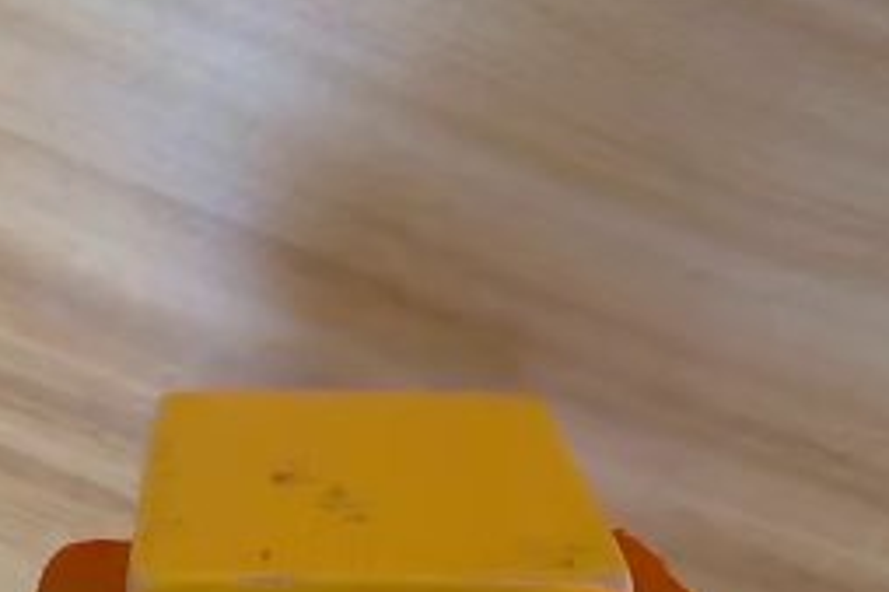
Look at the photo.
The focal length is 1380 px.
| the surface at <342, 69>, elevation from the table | 0 mm. |
